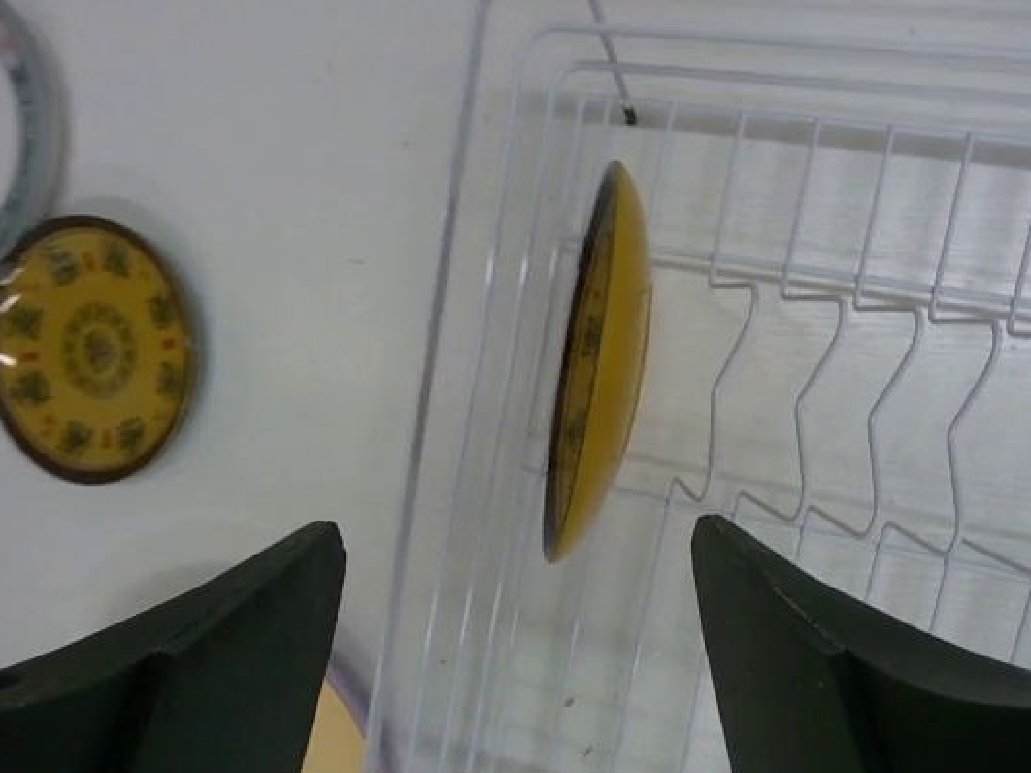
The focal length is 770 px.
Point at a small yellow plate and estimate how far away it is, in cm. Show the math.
Position in the image: (88, 335)
Edges: (90, 218), (90, 482)
Span in pixels = 482 - 218 = 264 px
Actual span ≈ 14.8 cm
Distance from the camera = focal length * actual span / span in pixels = 770 * 14.8 / 264 = 43.2 cm
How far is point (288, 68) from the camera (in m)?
0.401
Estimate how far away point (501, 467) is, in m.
0.389
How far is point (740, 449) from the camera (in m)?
0.357
